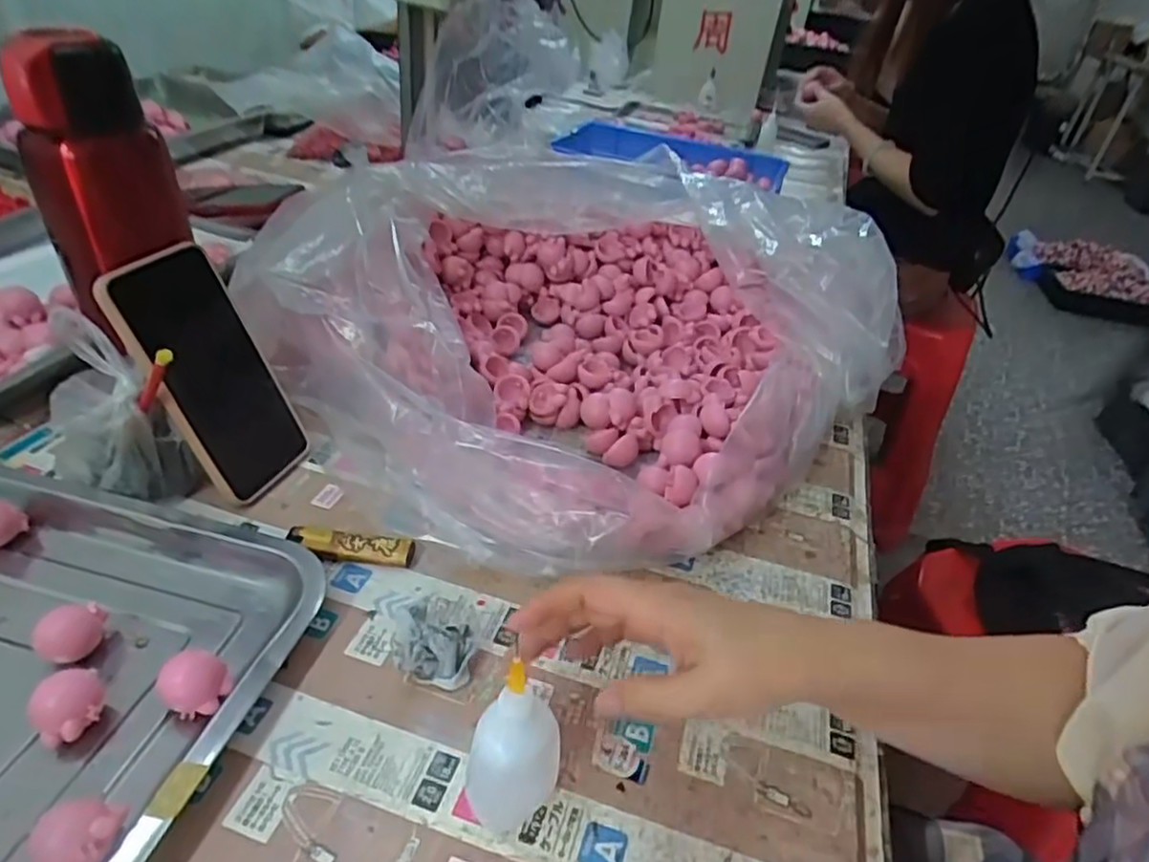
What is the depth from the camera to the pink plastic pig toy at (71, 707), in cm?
33.0
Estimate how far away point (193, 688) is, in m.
0.33
